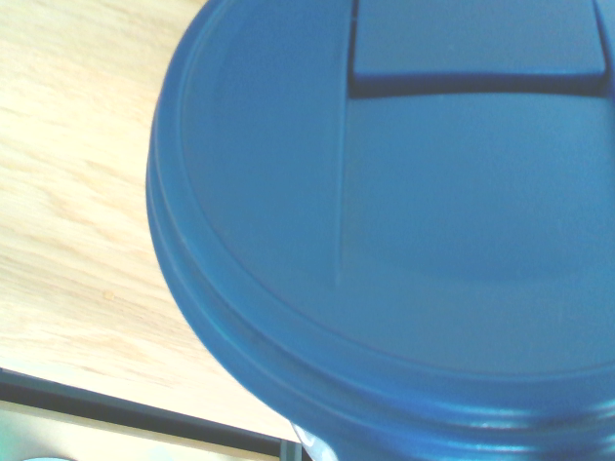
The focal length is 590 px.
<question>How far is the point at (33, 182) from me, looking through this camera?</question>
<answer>355mm</answer>
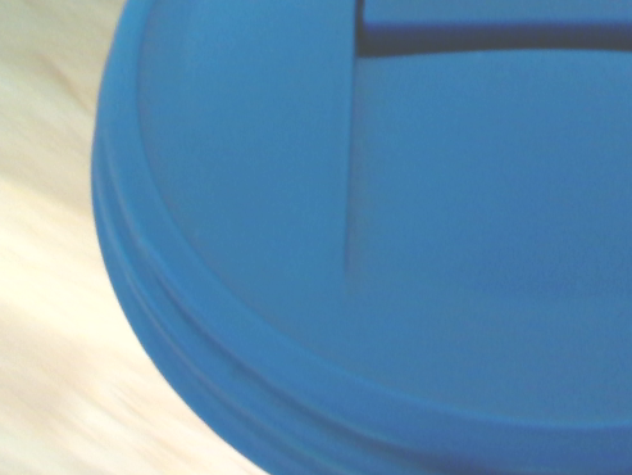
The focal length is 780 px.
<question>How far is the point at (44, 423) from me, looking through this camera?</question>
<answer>347mm</answer>
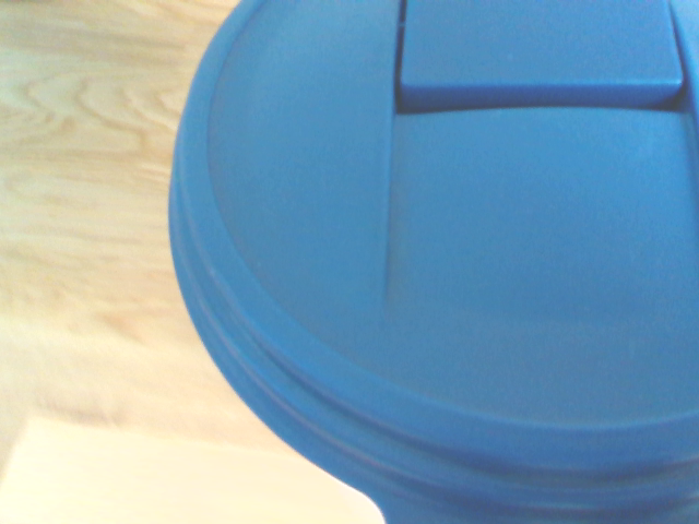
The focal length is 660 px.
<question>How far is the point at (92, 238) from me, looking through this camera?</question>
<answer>397mm</answer>
